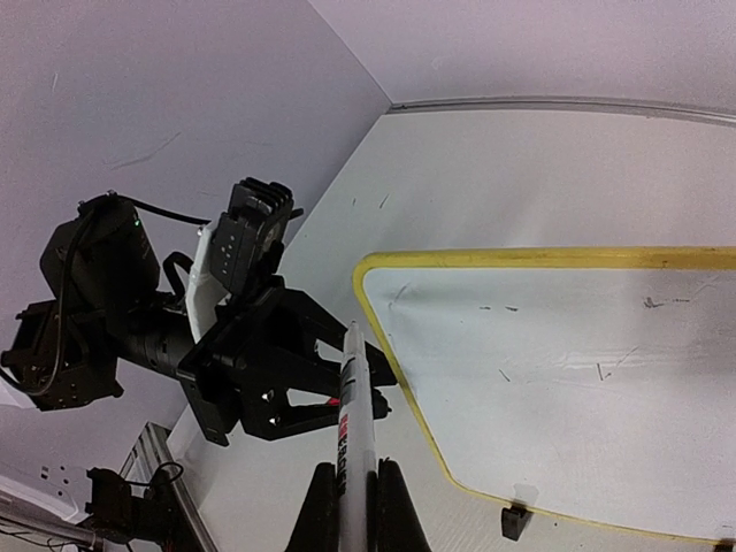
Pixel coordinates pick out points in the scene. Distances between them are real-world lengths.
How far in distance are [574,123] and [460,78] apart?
0.218 metres

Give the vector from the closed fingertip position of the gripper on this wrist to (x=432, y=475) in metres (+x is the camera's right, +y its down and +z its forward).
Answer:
(0.061, 0.122, 0.218)

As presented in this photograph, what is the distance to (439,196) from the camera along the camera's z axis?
49.3 centimetres

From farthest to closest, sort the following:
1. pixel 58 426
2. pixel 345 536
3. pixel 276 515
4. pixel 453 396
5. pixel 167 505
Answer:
pixel 58 426
pixel 167 505
pixel 276 515
pixel 453 396
pixel 345 536

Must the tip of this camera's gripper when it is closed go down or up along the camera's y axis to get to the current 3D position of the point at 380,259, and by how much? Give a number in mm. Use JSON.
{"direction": "up", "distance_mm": 58}

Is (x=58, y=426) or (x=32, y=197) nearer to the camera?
(x=32, y=197)

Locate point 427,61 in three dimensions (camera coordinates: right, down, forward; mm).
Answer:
(107, -343, 565)

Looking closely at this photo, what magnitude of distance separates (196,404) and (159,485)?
0.449 metres

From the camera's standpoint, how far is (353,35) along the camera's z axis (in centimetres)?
59.6

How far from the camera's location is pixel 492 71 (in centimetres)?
50.4

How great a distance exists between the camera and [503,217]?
413mm

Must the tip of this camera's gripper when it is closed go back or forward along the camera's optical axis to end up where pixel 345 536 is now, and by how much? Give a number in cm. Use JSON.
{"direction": "back", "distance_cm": 2.6}

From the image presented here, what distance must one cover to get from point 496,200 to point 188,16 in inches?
20.19

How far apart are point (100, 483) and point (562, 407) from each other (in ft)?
1.692

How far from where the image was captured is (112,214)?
20.8cm

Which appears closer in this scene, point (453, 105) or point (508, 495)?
point (508, 495)

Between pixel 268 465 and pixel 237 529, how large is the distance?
97 millimetres

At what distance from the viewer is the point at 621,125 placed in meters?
0.364

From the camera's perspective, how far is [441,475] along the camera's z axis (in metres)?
0.306

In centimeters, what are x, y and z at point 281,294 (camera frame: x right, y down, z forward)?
(-4.8, 1.1, 23.6)

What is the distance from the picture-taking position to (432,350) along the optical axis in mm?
180

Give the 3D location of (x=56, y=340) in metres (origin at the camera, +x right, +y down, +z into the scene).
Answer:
(-0.209, 0.045, 0.216)

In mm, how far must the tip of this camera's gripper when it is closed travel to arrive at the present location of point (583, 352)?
89

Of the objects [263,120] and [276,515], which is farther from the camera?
[263,120]

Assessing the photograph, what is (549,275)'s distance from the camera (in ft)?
0.398

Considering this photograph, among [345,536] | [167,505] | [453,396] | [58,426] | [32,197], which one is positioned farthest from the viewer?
[58,426]

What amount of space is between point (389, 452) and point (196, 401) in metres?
0.216
